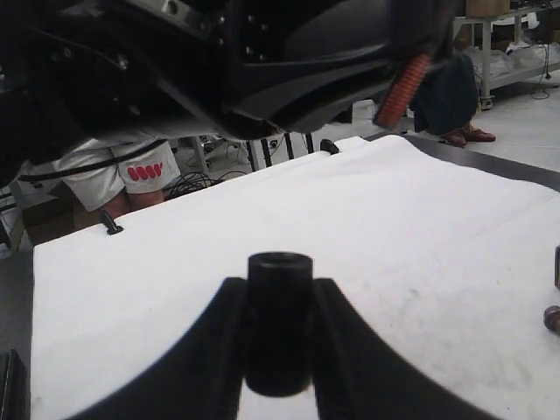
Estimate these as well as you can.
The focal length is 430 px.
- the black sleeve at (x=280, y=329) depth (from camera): 105mm.
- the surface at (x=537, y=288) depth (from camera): 383mm.
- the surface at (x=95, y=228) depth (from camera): 677mm.
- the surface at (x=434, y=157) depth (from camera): 707mm.
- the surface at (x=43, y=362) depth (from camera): 406mm.
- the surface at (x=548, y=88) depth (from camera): 3646mm.
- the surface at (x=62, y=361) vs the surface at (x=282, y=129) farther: The surface at (x=62, y=361).
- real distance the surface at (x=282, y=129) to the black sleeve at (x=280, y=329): 110mm.
